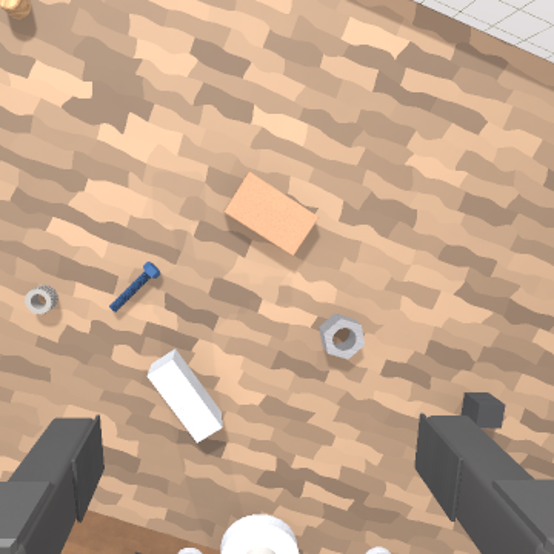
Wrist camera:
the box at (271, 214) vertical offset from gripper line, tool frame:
Up 5.4 cm
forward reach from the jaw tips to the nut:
28.5 cm
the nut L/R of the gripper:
Right
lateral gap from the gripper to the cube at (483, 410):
Right 25.8 cm
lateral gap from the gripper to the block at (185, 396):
Left 5.0 cm
